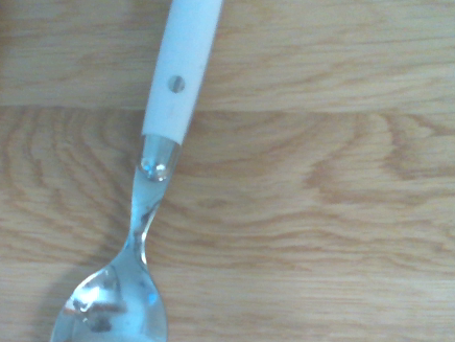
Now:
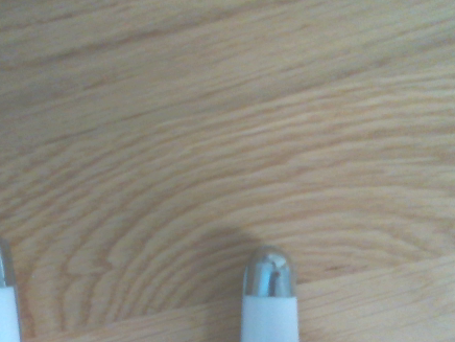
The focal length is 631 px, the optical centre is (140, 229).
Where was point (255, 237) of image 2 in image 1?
out of view
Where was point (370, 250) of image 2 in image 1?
out of view
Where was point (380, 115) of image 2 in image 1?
out of view
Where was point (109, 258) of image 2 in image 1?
out of view
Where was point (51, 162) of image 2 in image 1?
out of view
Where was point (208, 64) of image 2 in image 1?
out of view
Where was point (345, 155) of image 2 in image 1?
out of view
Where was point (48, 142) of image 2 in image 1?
out of view
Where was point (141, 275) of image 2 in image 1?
out of view
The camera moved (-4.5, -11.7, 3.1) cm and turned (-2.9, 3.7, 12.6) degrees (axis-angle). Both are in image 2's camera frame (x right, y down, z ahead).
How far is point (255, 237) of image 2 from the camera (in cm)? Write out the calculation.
In image 1: out of view, so can't triangulate
Estimated depth ≈ 17.1 cm
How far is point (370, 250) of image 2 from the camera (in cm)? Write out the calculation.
In image 1: out of view, so can't triangulate
Estimated depth ≈ 17.2 cm
